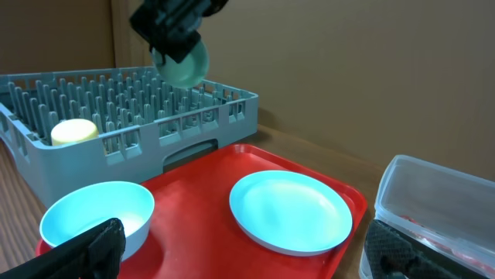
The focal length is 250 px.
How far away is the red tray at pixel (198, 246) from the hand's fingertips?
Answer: 25.3 cm
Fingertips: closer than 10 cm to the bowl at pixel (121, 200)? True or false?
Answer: false
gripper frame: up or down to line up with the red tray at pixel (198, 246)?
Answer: down
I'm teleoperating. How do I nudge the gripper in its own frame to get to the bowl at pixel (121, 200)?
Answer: left by 17.2 cm, down by 14.9 cm, forward by 20.5 cm
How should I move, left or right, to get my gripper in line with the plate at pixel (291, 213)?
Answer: right
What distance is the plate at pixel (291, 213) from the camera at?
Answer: 38.8 cm
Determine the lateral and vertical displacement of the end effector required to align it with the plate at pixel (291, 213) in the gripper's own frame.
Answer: right by 7.0 cm, down by 19.5 cm
